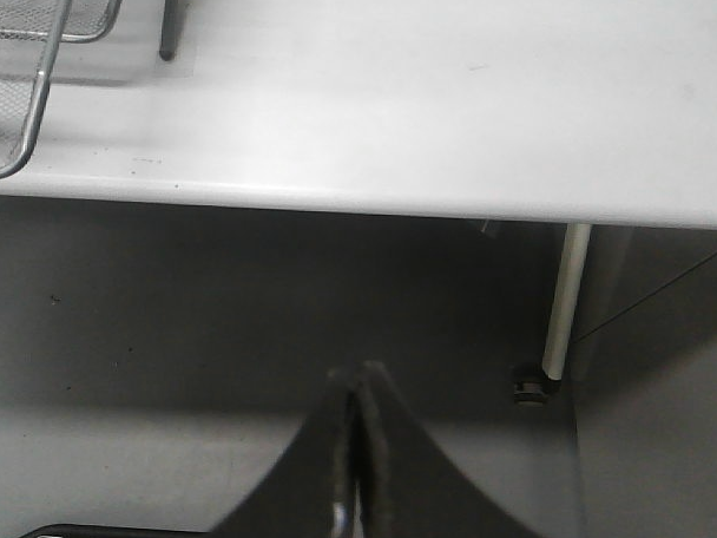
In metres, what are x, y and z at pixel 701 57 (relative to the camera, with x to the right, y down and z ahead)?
(0.284, -0.176, 0.480)

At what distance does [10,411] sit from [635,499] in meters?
1.055

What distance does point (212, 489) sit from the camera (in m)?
1.046

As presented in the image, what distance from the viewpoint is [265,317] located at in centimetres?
117.3

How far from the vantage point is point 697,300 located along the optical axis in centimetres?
61.4

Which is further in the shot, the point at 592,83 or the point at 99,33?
the point at 592,83

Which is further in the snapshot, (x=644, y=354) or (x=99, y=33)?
(x=644, y=354)

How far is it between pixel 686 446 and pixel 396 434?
2.198 ft

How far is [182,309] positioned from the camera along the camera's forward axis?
1.172 metres

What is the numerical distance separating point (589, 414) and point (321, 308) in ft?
1.742

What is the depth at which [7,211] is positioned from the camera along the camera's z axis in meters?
1.234

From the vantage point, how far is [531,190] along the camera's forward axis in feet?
1.383

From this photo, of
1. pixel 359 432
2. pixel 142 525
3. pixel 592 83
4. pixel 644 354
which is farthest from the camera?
pixel 142 525

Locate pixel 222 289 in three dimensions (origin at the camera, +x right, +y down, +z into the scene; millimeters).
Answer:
(-280, 42, 1191)

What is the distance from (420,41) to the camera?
471 millimetres

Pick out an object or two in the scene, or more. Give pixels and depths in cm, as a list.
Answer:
- table leg (564, 303): 97.5 cm

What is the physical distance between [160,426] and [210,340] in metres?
0.180

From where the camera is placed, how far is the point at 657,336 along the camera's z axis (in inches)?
27.75
